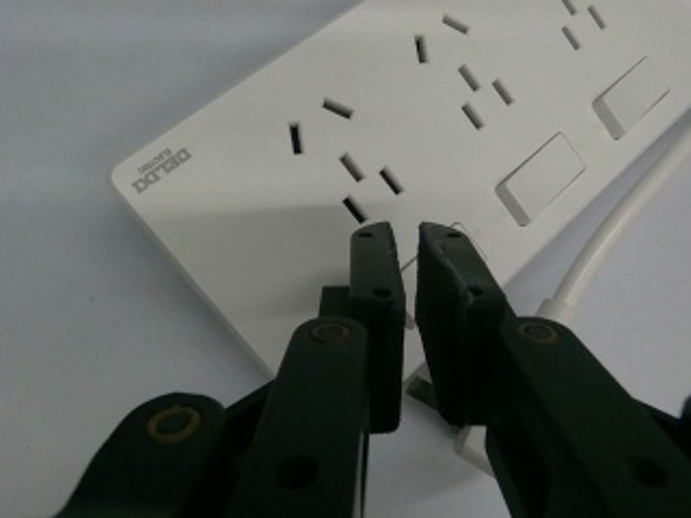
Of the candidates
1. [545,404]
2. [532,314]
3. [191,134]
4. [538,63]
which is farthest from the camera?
[532,314]

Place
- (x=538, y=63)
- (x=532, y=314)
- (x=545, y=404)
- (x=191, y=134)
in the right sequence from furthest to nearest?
(x=532, y=314)
(x=538, y=63)
(x=191, y=134)
(x=545, y=404)

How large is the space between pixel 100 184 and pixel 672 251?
19.5cm

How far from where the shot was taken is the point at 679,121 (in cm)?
17.0

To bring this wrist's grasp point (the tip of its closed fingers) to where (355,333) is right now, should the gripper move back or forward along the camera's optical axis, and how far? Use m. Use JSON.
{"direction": "back", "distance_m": 0.040}

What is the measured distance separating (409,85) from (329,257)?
0.052 metres

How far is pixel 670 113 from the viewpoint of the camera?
0.143 meters

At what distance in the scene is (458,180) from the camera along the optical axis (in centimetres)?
12.7

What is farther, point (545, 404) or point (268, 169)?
point (268, 169)

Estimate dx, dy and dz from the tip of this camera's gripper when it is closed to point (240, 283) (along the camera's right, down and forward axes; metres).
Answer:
(-0.042, -0.001, 0.002)

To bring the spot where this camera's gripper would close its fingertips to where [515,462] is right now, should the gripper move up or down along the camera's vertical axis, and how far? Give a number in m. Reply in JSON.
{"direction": "down", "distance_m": 0.024}

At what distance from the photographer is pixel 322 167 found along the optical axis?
11.9cm

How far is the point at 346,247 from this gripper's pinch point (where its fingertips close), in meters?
0.021

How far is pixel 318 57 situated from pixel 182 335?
83 millimetres

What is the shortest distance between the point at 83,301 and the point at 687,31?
20.3cm

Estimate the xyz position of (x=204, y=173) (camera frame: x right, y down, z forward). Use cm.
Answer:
(-3.4, -2.0, 11.3)

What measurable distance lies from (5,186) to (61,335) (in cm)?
4.1

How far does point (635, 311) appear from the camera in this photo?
16.5 centimetres

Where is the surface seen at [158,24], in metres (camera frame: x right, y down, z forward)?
(-0.053, -0.067, 0.136)

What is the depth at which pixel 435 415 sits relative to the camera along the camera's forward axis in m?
0.147

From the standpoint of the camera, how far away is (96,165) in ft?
0.428

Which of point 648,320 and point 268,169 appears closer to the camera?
point 268,169

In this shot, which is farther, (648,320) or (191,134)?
(648,320)

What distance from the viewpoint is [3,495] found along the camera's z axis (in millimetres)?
121

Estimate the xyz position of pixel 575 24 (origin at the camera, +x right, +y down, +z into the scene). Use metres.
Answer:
(0.070, -0.071, 0.138)

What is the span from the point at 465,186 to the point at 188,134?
2.84 inches

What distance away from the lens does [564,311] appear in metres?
0.134
